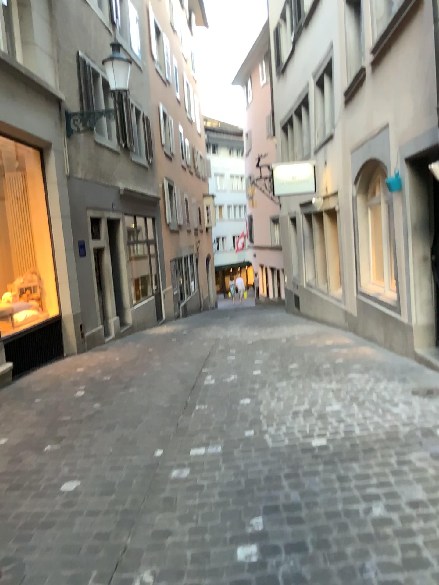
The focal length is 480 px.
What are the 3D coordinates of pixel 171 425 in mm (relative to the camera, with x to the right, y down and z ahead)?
(-397, 1173, 4070)

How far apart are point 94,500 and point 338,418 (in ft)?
6.38

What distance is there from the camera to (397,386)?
445 centimetres

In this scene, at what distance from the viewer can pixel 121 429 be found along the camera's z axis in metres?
4.02

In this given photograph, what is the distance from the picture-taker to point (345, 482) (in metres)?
2.74

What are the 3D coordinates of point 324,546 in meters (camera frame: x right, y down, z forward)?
(0.48, 1.17, 2.17)

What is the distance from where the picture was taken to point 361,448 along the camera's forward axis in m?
3.18

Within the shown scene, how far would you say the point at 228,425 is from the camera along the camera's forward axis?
3934 millimetres

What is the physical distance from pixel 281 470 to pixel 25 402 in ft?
10.3

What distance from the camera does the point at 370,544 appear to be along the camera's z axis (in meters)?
2.16

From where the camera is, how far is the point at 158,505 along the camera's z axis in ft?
8.85

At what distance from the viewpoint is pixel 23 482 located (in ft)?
10.1

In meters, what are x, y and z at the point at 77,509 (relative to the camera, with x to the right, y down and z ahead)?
(-0.79, 1.25, 2.69)

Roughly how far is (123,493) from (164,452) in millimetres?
636

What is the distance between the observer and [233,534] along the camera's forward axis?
234 centimetres
